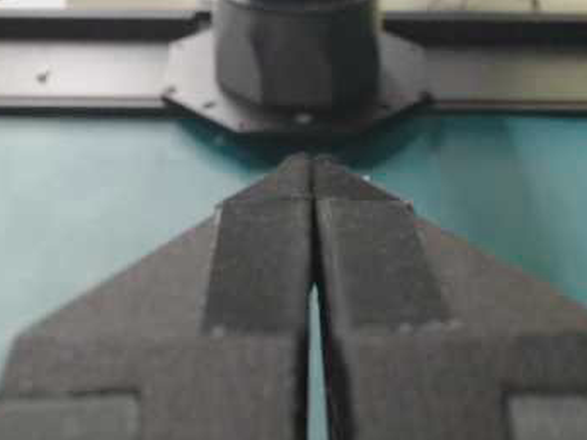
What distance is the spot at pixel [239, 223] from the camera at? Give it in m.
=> Its depth is about 0.124 meters.
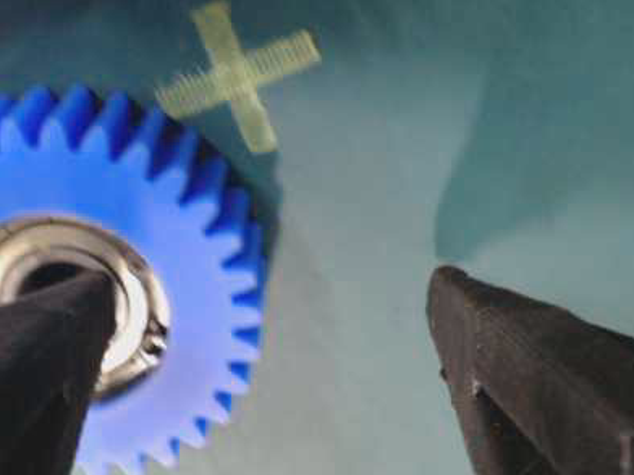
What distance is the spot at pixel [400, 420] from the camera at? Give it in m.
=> Its depth is about 0.190 meters.
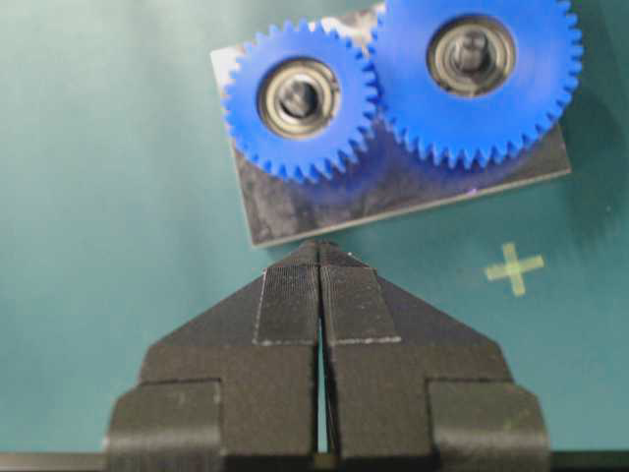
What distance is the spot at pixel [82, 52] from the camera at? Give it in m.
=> Its depth is about 0.349 meters.
